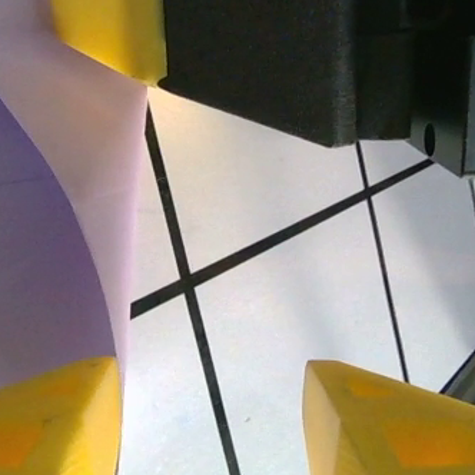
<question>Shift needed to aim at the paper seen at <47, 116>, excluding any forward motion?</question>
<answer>38 millimeters to the left, 27 millimeters up</answer>
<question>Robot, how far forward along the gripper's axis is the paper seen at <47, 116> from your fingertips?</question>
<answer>57 millimeters</answer>
